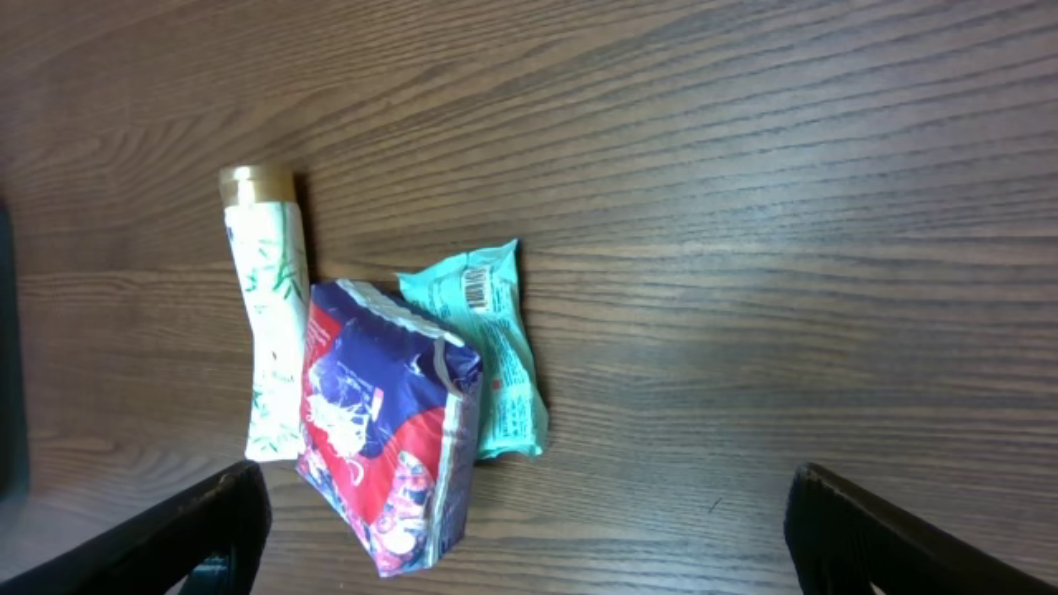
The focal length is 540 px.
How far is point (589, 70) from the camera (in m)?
0.301
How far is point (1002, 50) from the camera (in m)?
0.229
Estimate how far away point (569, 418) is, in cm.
31.9
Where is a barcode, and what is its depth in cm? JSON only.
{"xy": [475, 275], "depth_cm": 31.1}
